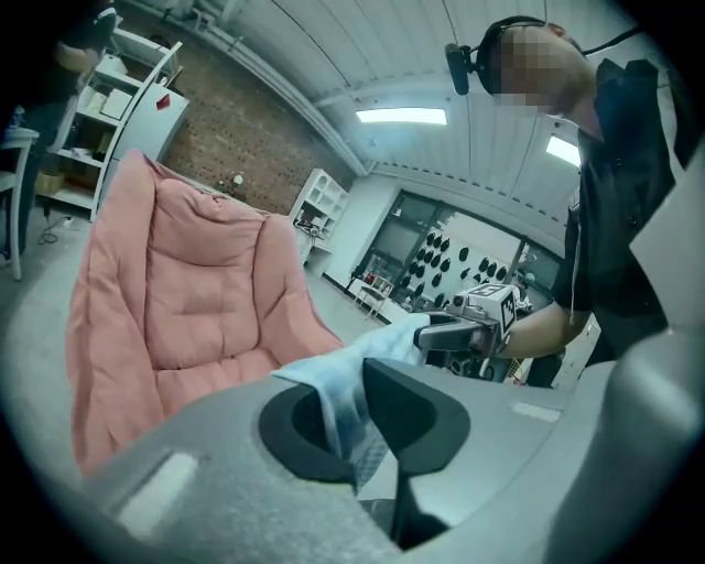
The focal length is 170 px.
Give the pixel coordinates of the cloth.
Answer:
(344,391)

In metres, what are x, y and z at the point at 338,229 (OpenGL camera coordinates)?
(-0.384, 1.067, -3.716)

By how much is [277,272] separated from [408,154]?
3.258 m

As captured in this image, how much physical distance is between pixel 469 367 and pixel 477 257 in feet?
10.265

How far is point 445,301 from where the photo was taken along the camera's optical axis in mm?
2744

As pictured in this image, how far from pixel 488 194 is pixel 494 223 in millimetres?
567

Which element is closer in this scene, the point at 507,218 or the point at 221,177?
the point at 221,177

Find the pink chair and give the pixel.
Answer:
(182,304)

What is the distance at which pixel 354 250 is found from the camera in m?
3.491

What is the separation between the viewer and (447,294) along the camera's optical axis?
2748 millimetres

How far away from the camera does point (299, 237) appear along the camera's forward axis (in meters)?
2.749

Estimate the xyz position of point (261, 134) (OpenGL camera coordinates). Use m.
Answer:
(-1.476, 2.225, -1.937)

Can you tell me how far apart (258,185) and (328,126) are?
1584 mm

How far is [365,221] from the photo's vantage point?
3.465m

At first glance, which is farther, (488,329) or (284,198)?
(284,198)

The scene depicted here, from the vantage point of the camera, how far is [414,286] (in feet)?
10.041

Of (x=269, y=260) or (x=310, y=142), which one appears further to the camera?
(x=310, y=142)

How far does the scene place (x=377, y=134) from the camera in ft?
8.006

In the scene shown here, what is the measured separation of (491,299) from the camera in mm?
210
